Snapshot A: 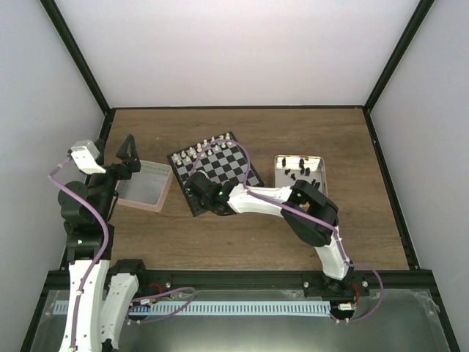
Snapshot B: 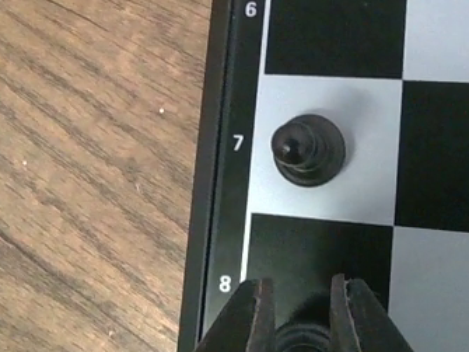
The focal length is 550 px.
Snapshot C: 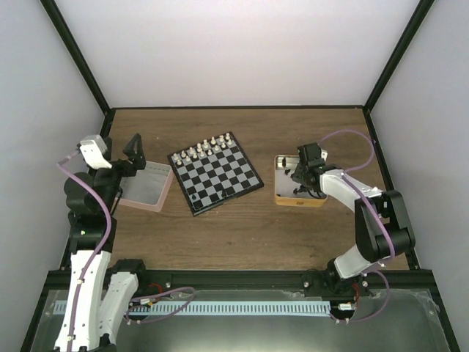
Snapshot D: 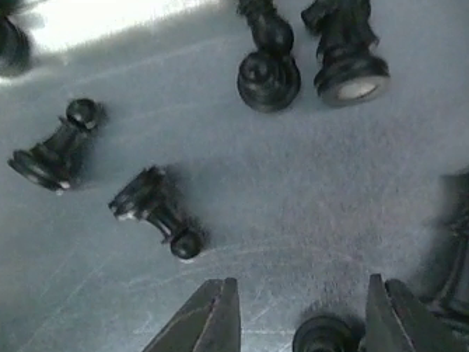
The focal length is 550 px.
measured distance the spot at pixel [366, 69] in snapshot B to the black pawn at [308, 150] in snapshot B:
2.9 cm.
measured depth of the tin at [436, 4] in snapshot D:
12.8 cm.
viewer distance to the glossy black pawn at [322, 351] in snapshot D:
13.0 cm.
